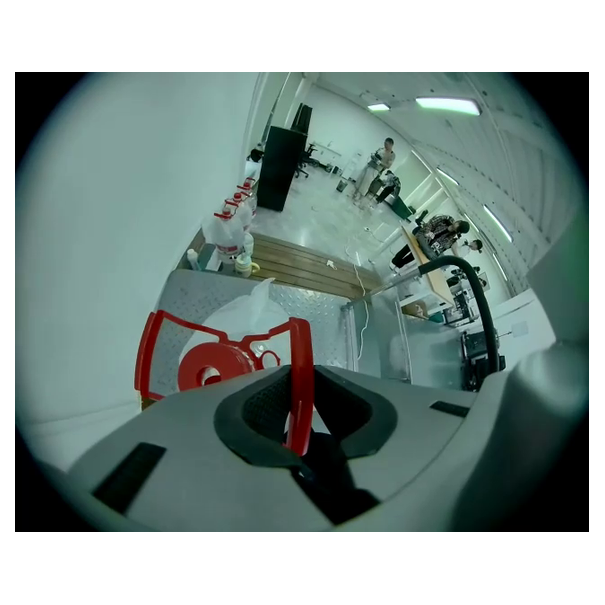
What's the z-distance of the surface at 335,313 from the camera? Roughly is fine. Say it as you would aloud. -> eighty centimetres
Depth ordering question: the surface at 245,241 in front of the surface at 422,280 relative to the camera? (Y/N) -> Y
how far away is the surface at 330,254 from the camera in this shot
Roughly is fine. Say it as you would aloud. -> one hundred sixty-one centimetres
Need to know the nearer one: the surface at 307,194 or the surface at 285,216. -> the surface at 285,216
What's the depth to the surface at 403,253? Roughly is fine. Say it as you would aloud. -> two hundred eight centimetres
